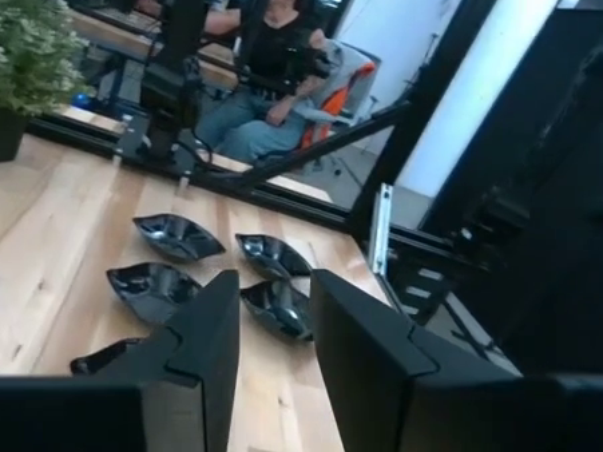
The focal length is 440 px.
The estimated depth of the plate at <153, 286> from the camera is 41.1 cm.
To center on the plate at <153, 286>, the arm must translate left.
